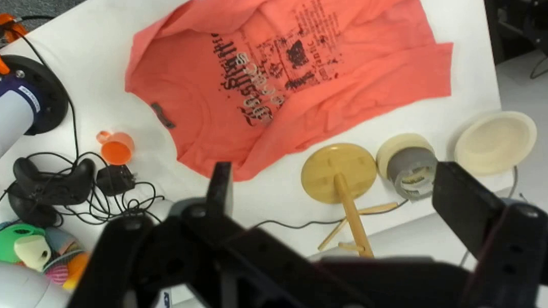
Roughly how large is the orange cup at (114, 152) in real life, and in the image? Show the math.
Real size: about 6.4 cm
Edge pixels: (114, 164), (116, 132)
Size in pixels = sqrt((116 - 114)^2 + (164 - 132)^2) = 32 px
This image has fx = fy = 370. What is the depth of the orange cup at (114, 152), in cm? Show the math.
Depth = focal length * real size / size in pixels = 370 * 6.4 / 32 = 74.0 cm
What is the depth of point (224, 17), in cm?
60.7
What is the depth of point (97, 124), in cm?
74.0
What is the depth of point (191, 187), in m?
0.832
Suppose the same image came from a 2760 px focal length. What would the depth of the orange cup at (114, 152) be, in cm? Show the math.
Depth = focal length * real size / size in pixels = 2760 * 6.4 / 32 = 552.0 cm
